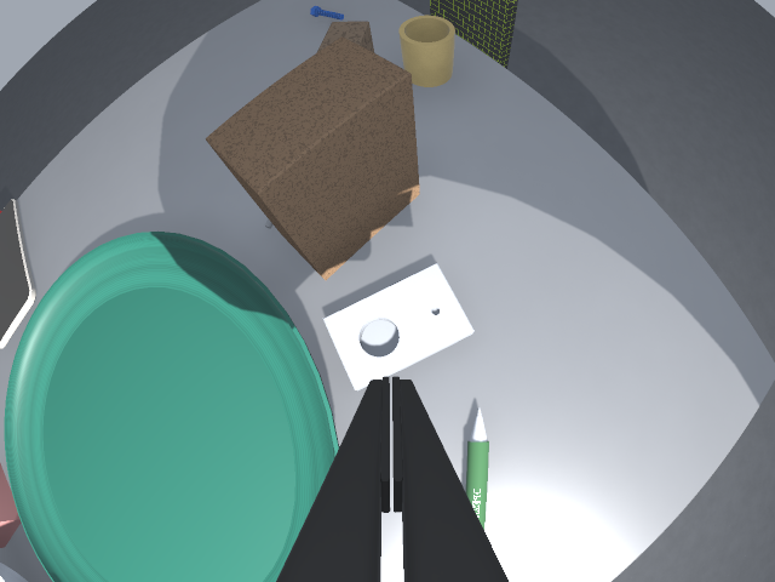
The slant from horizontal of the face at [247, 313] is 24°.
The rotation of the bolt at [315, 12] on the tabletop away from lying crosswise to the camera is 34°.
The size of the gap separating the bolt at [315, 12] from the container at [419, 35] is 3.5 in.
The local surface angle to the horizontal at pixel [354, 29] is 0°.
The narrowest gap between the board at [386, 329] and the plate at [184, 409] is 0.6 in.
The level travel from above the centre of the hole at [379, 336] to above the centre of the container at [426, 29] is 7.8 in.
